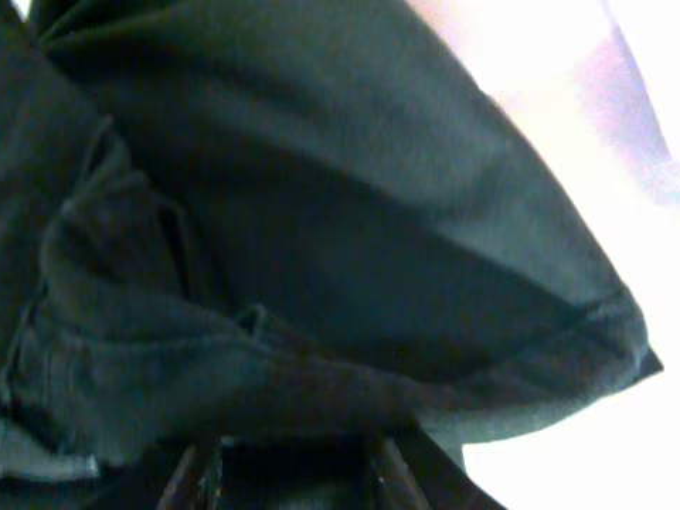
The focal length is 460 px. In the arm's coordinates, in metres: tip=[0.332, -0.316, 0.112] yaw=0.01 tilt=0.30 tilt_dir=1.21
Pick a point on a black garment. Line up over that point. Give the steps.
Black garment: pixel (111, 376)
Spot straight below the gripper: (277, 419)
Offset right in the image ≈ -0.035 m
Offset up in the image ≈ 0.008 m
Image right, in the arm's axes = (cos(yaw), sin(yaw)) = (cos(0.01), sin(0.01)) = (1.000, 0.010)
Image up, in the arm's axes = (-sin(yaw), cos(yaw)) = (-0.010, 1.000)
Move = offset right × image right + offset up × image up = -0.035 × (1.000, 0.010) + 0.008 × (-0.010, 1.000) = (-0.035, 0.008) m
New position = tip + move = (0.332, -0.316) + (-0.035, 0.008) = (0.297, -0.308) m
Length of the move = √((-0.035)² + 0.008²) = 0.036 m
Lined up before the move (within 0.02 m)? 0.036 ≥ 0.02, so no
